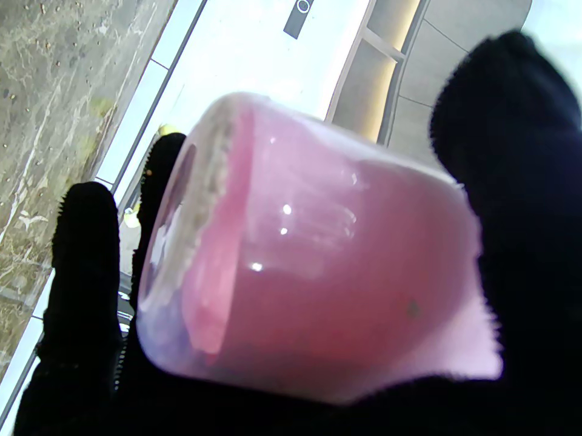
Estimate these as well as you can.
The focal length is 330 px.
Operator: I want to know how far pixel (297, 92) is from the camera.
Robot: Estimated at 27.1 inches.
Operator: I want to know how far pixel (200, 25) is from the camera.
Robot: Estimated at 23.8 inches.
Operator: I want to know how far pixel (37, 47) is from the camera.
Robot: Estimated at 8.1 inches.
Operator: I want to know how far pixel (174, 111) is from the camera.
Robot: Estimated at 23.1 inches.
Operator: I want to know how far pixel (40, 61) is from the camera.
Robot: Estimated at 8.4 inches.
